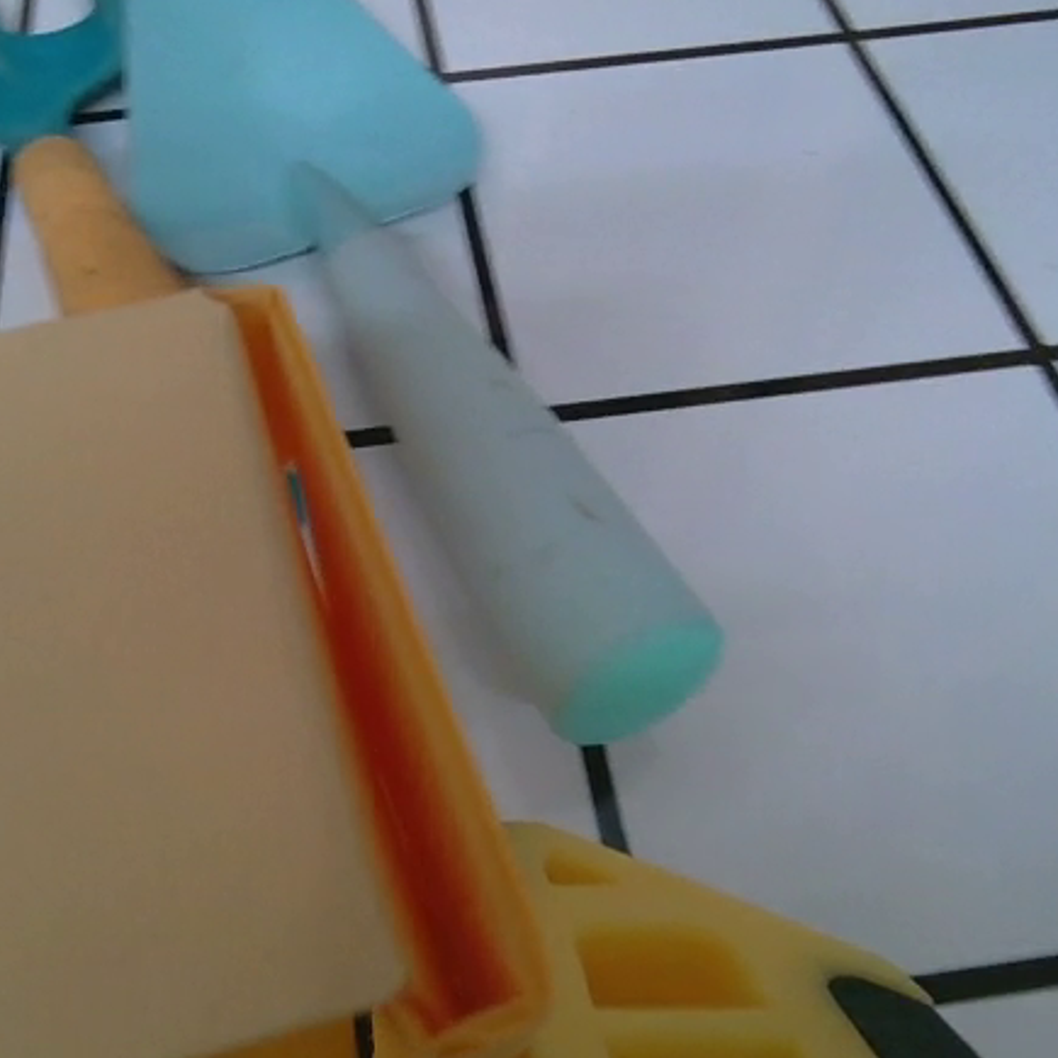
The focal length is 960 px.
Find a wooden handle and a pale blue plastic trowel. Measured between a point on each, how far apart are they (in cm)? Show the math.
Wooden handle: at (103, 261), depth ≈ 16.9 cm
Pale blue plastic trowel: at (259, 69), depth ≈ 20.7 cm
Offset in the image plane ≈ 5.6 cm
Depth offset = 20.7 − 16.9 = 3.8 cm
Straight-line distance = √(offset in the image plane² + depth offset²) = √(5.6² + 3.8²) = 6.8 cm
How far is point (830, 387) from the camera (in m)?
0.177
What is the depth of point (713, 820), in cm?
13.8
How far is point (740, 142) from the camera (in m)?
0.211
